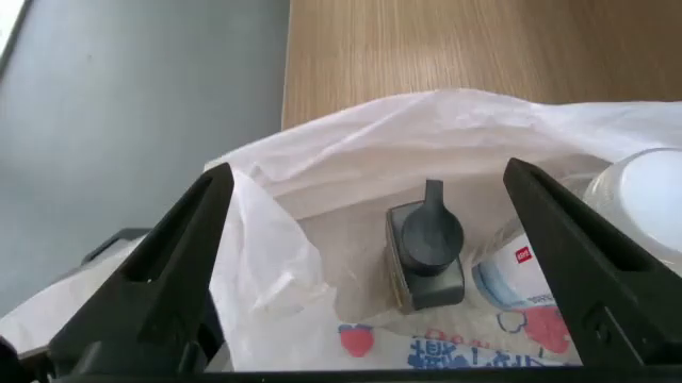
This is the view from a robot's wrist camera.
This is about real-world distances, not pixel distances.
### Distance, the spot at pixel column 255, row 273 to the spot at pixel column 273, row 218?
Roughly 0.04 m.

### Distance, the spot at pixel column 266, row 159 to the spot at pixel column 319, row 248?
Roughly 0.10 m.

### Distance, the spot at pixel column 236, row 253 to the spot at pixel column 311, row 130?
Roughly 0.10 m.

